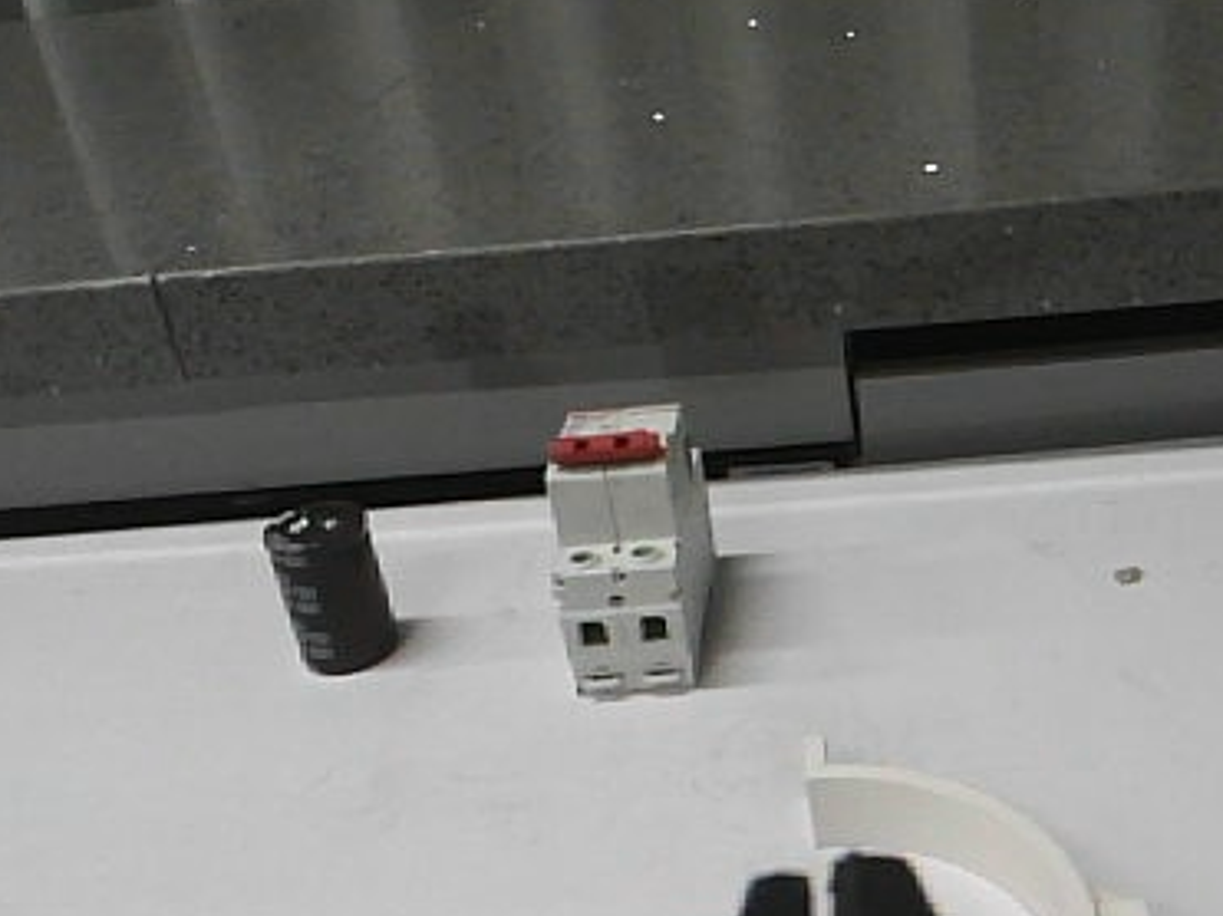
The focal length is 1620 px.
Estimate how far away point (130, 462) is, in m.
0.602
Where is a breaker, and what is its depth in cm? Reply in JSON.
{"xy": [624, 472], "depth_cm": 45.6}
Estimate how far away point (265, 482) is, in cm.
60.4
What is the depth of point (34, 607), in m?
0.561
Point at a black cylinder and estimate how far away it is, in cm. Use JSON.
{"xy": [318, 545], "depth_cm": 48.4}
